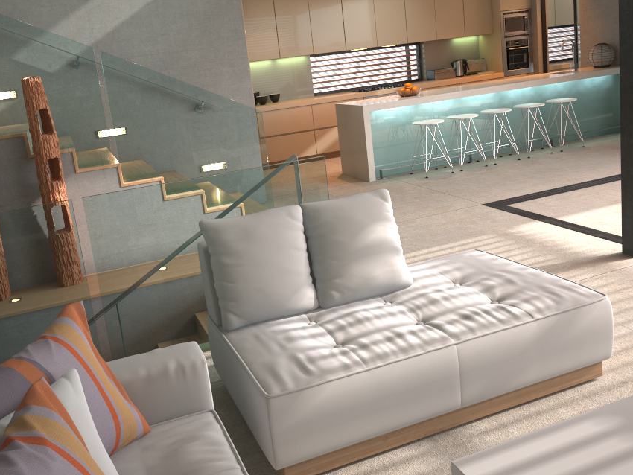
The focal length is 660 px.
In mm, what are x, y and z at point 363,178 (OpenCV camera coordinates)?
(560, -714, 7897)

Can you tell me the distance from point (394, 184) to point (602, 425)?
537 cm

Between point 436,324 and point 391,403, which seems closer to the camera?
point 391,403

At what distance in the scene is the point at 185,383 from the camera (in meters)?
2.28

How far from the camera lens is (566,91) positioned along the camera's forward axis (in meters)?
8.73

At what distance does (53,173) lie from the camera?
505 centimetres

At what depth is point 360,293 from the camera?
10.2 feet

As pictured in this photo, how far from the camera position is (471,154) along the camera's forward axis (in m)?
8.19

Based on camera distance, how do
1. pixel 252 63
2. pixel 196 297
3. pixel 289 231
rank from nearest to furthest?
pixel 289 231 < pixel 196 297 < pixel 252 63

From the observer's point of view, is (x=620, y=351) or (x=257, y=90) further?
(x=257, y=90)

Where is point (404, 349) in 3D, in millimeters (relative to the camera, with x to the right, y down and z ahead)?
(341, 431, 2583)

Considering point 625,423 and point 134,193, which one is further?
point 134,193

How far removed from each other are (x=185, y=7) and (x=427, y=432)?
5254 millimetres

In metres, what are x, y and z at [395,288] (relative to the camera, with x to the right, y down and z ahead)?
(0.38, 0.24, 3.20)

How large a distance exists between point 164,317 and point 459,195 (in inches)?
152

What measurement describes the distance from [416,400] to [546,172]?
207 inches

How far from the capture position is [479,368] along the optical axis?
8.75 feet

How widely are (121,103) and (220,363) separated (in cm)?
298

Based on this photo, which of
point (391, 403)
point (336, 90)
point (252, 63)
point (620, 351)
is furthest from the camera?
point (336, 90)

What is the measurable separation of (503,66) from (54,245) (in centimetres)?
885

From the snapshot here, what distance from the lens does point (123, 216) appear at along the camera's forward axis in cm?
338

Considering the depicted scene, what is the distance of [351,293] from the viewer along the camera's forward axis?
3102mm

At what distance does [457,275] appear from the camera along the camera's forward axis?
131 inches
